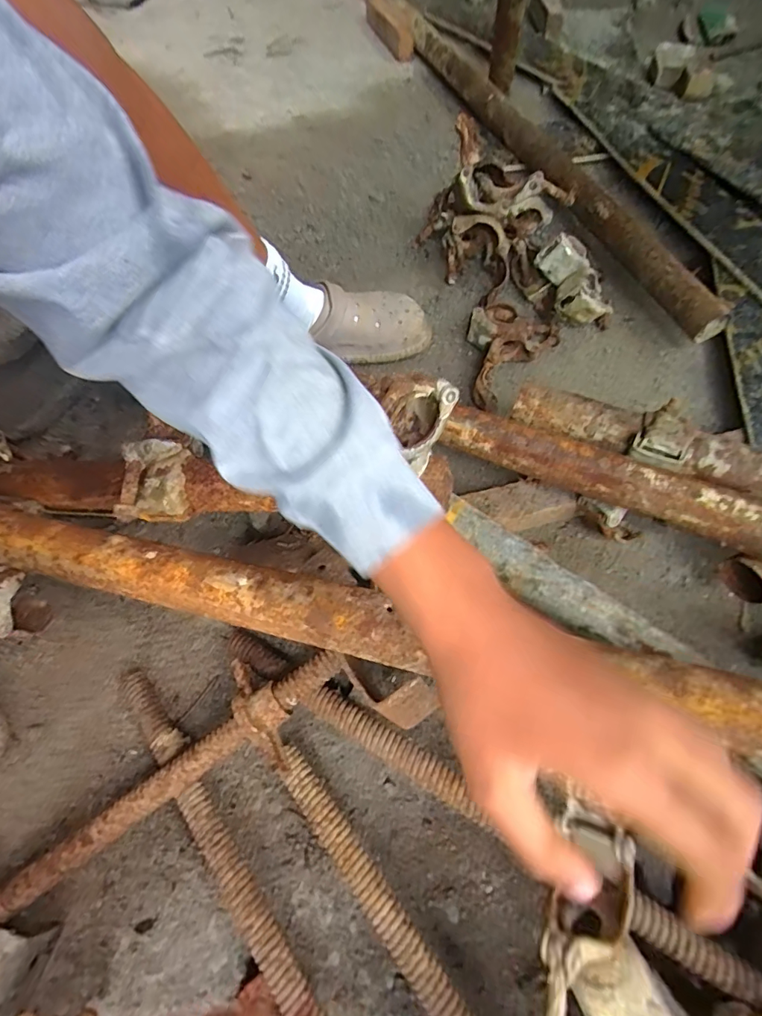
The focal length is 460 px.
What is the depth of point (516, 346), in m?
0.614
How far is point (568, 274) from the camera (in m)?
0.621
